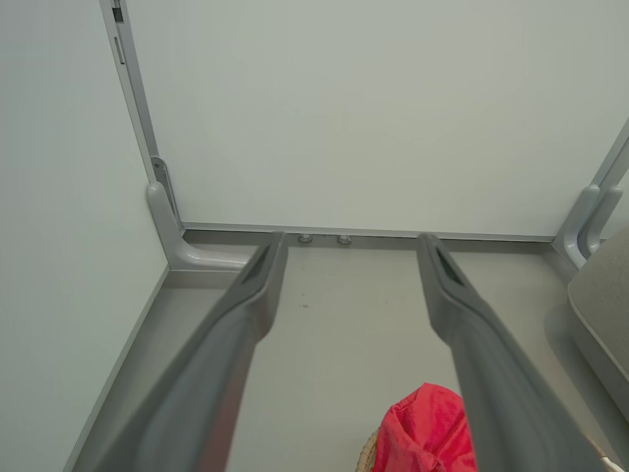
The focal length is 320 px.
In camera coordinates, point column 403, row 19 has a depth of 19 inches.
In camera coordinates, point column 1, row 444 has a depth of 11 inches.
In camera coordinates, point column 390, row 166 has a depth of 26 inches.
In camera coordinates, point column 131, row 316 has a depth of 20 inches.
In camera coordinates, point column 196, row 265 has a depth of 25 inches.
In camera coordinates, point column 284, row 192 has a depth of 27 inches.
